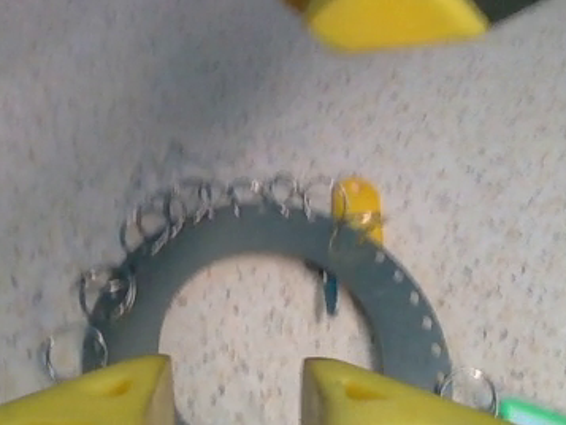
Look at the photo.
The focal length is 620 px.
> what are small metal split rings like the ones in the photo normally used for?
holding keys or tags together
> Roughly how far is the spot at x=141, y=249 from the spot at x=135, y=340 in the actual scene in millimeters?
Approximately 42 mm
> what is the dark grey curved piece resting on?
a pale speckled surface
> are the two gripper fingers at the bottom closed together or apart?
apart
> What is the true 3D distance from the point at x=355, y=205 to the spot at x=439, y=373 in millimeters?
Approximately 86 mm
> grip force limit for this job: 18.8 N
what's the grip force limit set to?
18.8 N
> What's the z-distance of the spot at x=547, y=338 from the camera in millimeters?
Approximately 273 mm
